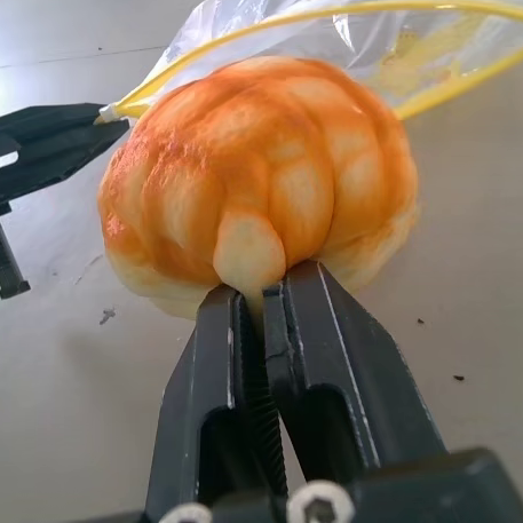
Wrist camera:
What would the orange snack seen at [270, 165] measure tip to tip (mm)? No need to be exact. Leave out the unit. Answer: 71
Looking at this photo, what's the depth of the orange snack seen at [270, 165] (mm)? No need to be exact. Leave out the unit. Answer: 83
